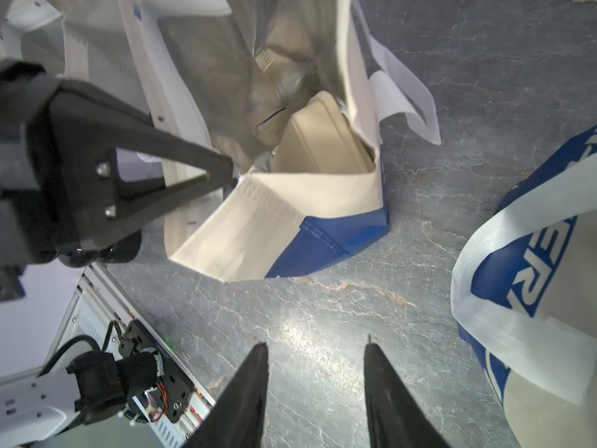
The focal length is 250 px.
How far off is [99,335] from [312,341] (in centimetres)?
51.6

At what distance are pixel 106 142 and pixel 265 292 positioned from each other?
342 mm

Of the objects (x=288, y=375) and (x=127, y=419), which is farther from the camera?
(x=127, y=419)

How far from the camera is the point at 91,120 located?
0.344ft

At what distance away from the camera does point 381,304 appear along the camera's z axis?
34.1cm

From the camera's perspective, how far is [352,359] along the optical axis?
35.0 centimetres

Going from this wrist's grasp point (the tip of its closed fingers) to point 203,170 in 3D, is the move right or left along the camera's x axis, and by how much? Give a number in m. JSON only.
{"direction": "left", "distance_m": 0.058}

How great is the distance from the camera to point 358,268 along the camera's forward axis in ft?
1.180

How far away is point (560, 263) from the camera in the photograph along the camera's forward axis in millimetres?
133

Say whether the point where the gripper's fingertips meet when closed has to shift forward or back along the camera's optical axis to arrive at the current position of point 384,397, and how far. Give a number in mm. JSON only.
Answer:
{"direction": "back", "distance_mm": 26}

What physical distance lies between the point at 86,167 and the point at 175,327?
469mm

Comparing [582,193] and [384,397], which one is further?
[582,193]

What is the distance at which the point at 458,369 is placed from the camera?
295 mm

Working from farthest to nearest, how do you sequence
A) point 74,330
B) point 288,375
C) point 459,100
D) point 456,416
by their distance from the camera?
point 74,330
point 288,375
point 459,100
point 456,416

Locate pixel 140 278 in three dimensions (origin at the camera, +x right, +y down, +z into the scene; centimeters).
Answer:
(-33.5, 10.8, 56.1)

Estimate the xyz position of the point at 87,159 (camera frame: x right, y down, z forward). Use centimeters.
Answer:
(-8.6, -2.5, 10.8)

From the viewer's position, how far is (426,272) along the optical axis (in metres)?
0.321

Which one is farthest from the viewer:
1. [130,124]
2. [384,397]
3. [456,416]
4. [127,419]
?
[127,419]

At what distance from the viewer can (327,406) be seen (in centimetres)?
35.9

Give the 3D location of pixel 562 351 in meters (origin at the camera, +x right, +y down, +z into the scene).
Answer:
(0.114, 0.051, 0.102)

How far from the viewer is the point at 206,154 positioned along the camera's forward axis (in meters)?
0.134

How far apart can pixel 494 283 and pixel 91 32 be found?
1.354 feet

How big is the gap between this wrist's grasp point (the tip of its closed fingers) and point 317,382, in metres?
0.319

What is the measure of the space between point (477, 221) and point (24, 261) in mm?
383

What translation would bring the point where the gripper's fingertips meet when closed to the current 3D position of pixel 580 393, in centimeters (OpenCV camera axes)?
(11.0, 1.7, 0.2)

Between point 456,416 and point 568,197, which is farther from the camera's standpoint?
point 456,416

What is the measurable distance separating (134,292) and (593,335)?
0.670 meters
